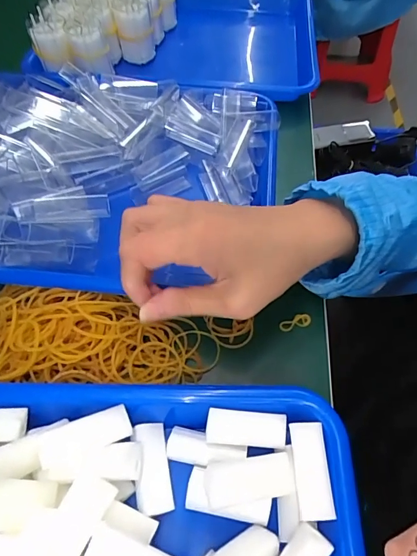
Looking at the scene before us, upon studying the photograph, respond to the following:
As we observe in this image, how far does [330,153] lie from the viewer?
707 mm

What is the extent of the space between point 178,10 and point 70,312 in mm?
449

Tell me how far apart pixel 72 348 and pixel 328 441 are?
165 mm

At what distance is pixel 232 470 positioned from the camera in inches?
8.42

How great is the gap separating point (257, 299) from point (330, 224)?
7.2cm

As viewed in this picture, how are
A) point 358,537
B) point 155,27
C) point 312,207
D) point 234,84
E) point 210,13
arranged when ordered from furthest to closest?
point 210,13, point 155,27, point 234,84, point 312,207, point 358,537

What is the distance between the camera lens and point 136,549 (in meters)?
0.200

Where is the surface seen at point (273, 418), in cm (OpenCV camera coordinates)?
(3.8, 8.2, 23.5)

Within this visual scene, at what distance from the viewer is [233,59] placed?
19.42 inches

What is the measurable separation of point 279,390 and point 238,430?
33 mm

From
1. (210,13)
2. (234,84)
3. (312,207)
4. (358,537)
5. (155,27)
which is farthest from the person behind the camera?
(210,13)

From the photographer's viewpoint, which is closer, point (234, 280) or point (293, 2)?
point (234, 280)

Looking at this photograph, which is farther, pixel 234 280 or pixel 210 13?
pixel 210 13

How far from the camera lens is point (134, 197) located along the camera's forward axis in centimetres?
35.3

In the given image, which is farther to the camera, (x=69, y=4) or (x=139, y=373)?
(x=69, y=4)

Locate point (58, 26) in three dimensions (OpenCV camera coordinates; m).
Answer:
(-0.156, -0.261, 0.399)

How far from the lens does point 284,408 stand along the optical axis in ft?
0.770

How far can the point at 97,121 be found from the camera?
0.361 meters

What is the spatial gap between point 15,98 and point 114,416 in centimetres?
29.4

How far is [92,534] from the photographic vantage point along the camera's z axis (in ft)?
0.674

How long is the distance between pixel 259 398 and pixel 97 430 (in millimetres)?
91

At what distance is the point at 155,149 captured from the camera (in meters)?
0.361

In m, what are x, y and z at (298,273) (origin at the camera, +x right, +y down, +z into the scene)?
(0.056, -0.003, 0.241)
